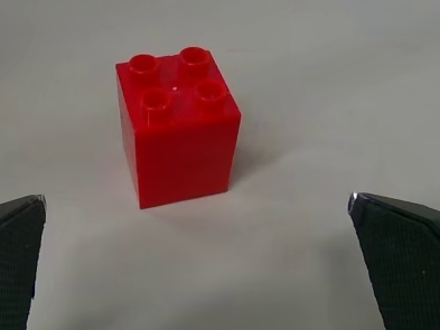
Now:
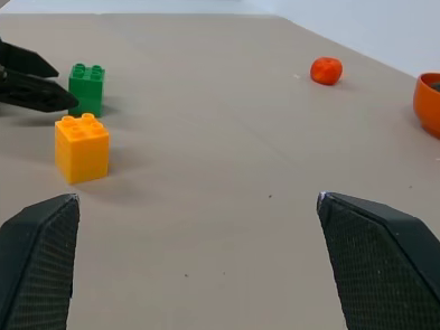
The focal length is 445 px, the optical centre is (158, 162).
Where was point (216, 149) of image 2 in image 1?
out of view
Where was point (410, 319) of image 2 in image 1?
on the gripper
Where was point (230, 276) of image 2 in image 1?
out of view
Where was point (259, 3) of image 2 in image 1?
out of view
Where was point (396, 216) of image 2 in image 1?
on the gripper
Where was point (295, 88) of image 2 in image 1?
out of view
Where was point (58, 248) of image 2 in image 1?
on the gripper
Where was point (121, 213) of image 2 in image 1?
out of view
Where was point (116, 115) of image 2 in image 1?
out of view
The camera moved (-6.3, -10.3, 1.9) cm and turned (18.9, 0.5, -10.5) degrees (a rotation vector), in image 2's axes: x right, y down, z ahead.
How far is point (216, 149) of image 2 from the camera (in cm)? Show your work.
Match in image 1: out of view, so can't triangulate
Depth by eye ≈ 39.9 cm
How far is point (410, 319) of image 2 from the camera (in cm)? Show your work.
Match in image 1: it moves with the camera, so can't triangulate
Depth by eye ≈ 6.8 cm
